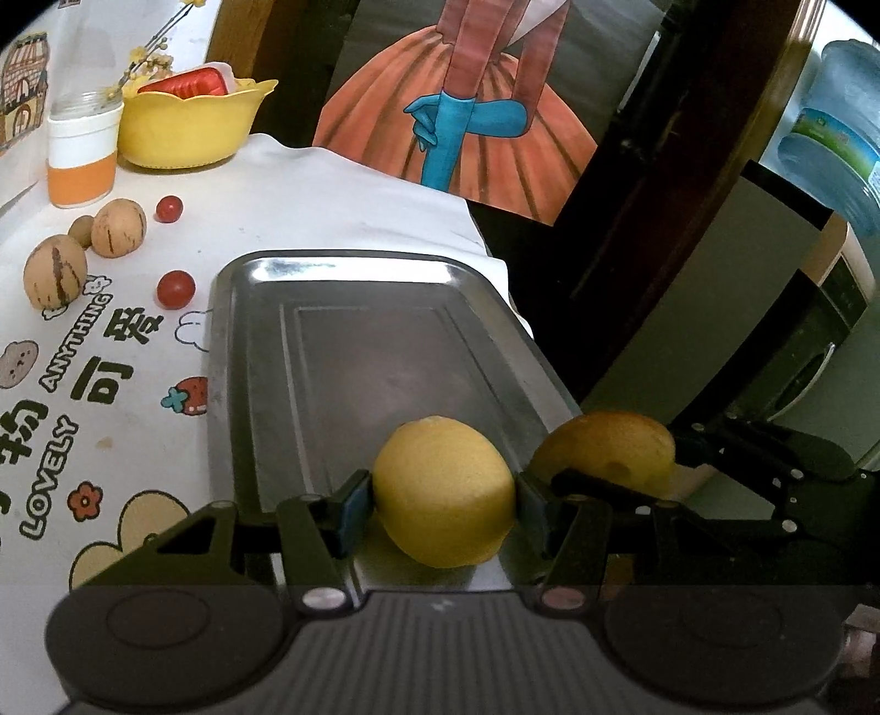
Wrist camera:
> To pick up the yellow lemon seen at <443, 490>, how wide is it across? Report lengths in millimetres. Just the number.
51
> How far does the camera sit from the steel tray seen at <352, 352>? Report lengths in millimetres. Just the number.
236
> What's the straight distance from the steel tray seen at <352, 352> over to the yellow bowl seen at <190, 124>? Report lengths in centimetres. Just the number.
30.9
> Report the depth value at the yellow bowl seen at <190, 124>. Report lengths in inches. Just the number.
11.1
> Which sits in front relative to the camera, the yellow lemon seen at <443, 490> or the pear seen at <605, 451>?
yellow lemon
